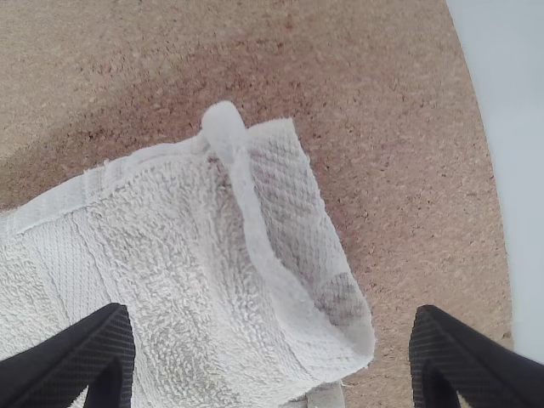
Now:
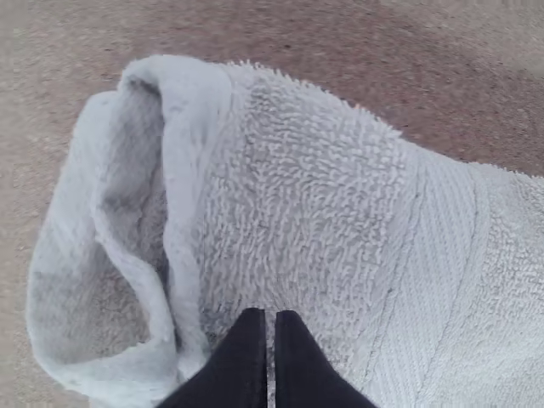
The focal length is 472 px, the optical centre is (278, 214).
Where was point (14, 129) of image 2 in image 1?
out of view
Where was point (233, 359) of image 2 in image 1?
on the gripper
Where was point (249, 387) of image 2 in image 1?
on the gripper
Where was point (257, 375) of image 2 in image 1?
on the gripper
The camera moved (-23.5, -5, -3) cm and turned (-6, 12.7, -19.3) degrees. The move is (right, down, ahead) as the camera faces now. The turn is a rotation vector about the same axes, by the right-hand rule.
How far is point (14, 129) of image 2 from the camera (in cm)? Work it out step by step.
Match in image 1: out of view, so can't triangulate
Depth ≈ 12.0 cm
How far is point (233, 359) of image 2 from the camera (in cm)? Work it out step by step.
Match in image 1: it moves with the camera, so can't triangulate
Depth ≈ 6.7 cm
